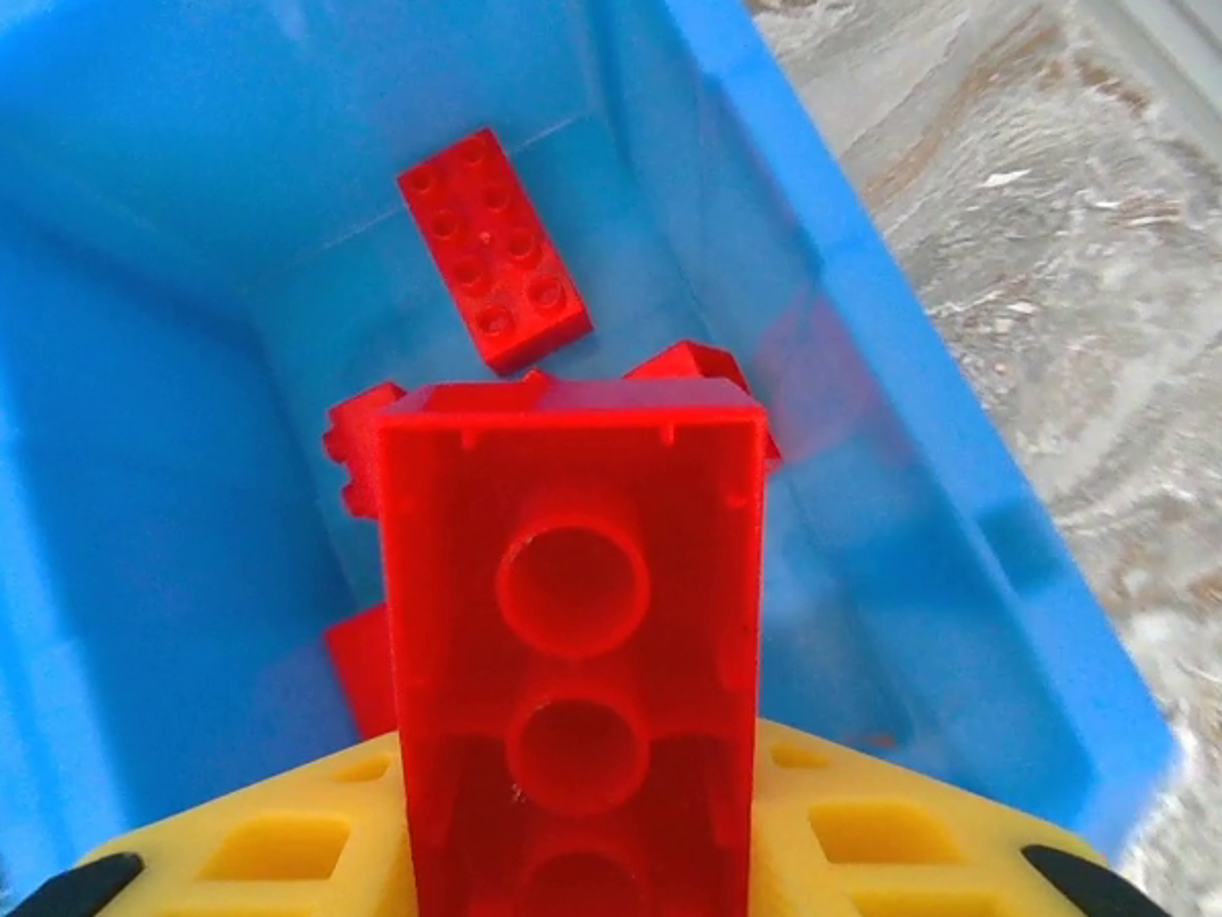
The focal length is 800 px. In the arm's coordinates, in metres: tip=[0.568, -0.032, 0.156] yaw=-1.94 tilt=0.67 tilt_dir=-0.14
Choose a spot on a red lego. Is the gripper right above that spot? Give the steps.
Red lego: pixel (572, 645)
Spot straight below the gripper: (578, 763)
Offset right in the picture ~ 0.005 m
Offset up in the picture ~ 0.014 m
Picture right, in the arm's axes = (cos(yaw), sin(yaw)) = (cos(-1.94), sin(-1.94)) = (-0.361, -0.933)
Picture up, in the arm's axes = (-sin(yaw), cos(yaw)) = (0.933, -0.361)
Move = offset right * picture right + offset up * picture up = 0.005 * (-0.361, -0.933) + 0.014 * (0.933, -0.361) = (0.011, -0.010) m
Goal = tip + move = (0.568, -0.032) + (0.011, -0.010) = (0.579, -0.042) m
Length of the move = sqrt(0.011**2 + (-0.010)**2) = 0.015 m
Lined up (within 0.02 m)? 0.015 < 0.02, so yes
